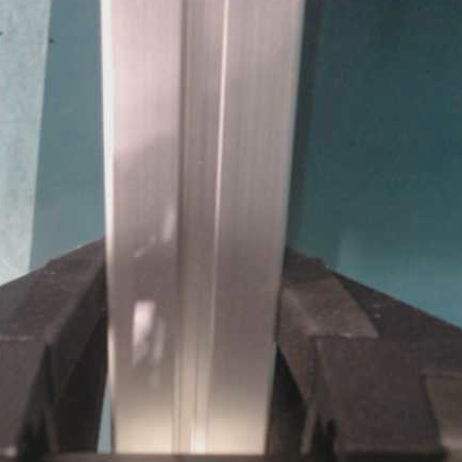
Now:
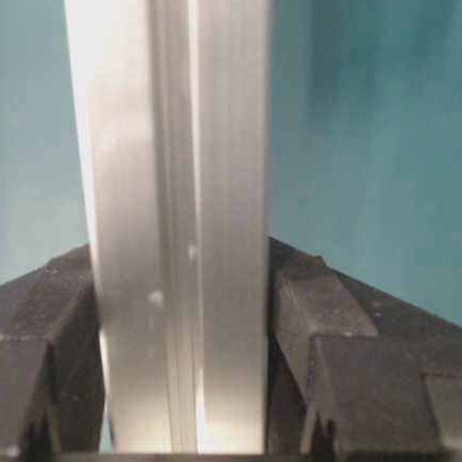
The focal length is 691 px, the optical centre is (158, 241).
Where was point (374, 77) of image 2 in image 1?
out of view
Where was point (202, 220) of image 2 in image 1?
moved
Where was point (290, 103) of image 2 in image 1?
[331, 249]
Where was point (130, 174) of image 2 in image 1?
moved
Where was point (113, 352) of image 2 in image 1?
moved
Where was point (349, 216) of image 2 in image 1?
hidden
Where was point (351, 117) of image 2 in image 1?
[431, 277]
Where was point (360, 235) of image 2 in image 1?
hidden
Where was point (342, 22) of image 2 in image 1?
[439, 119]
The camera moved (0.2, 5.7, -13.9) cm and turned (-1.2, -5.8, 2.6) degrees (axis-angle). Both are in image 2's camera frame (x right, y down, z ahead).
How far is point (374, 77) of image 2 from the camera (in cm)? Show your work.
In image 1: out of view, so can't triangulate
Depth ≈ 29.9 cm
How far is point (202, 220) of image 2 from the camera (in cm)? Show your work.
In image 1: it moved, so can't triangulate
Depth ≈ 11.7 cm
